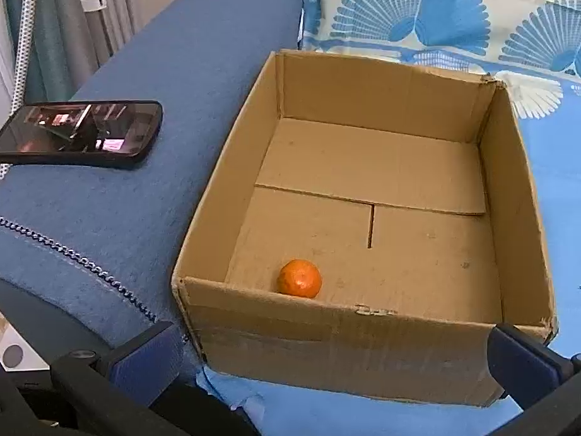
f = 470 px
Operator: Which way should the phone be pushed to move it toward the nearest side edge of the photo, left or right?
Robot: Left.
Operator: Which side of the image centre has room free of the cardboard box at (388, 175), left or right?
Robot: Left.
